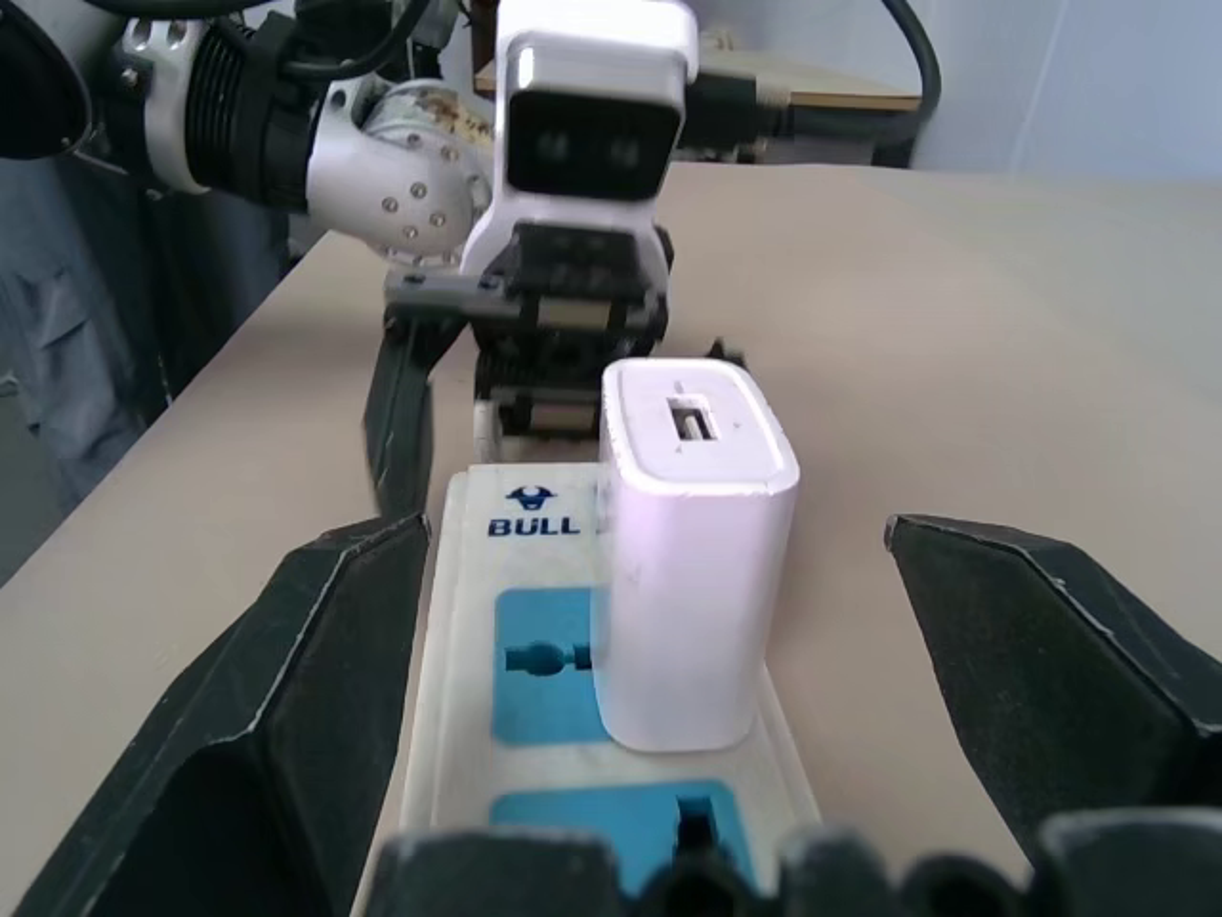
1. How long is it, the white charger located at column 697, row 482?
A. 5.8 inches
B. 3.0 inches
B
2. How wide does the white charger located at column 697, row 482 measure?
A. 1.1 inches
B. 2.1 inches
A
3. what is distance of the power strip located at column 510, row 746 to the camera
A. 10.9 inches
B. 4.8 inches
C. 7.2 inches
B
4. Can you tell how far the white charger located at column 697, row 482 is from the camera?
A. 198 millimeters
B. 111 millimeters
B
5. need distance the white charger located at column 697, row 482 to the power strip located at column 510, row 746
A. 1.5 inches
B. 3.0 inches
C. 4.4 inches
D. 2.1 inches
D
